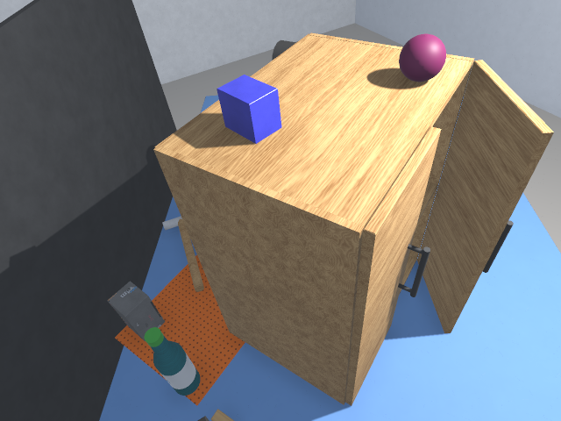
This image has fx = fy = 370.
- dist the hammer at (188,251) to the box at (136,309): 26 cm
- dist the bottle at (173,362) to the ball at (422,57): 68 cm
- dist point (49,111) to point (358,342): 95 cm
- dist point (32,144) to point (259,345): 73 cm
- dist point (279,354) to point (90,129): 89 cm
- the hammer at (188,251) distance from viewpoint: 107 cm
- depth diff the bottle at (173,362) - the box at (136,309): -13 cm
